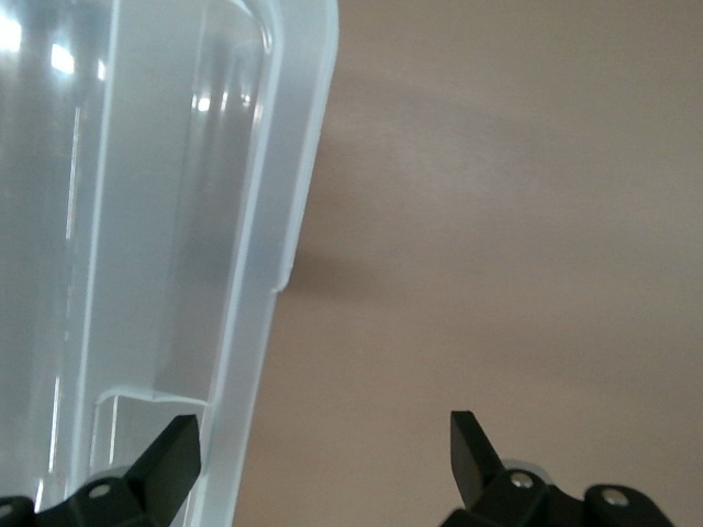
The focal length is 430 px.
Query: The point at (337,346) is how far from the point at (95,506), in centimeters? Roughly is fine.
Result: 25
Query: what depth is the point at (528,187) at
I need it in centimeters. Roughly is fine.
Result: 32
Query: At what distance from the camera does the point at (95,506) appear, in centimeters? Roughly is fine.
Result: 10
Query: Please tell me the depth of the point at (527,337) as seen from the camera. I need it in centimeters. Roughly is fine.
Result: 35
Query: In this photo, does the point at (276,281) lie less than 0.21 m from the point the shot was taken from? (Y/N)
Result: Y
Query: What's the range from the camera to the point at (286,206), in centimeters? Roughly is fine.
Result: 14
